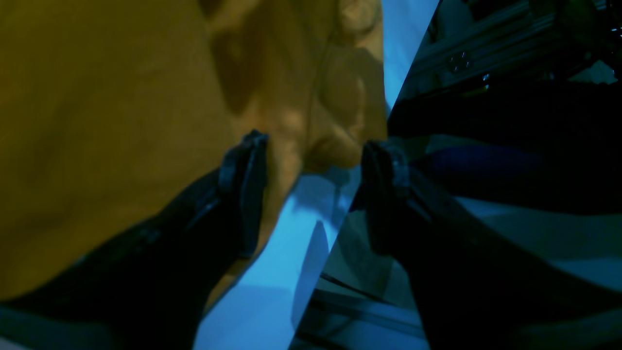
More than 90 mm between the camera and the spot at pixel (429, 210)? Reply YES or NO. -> NO
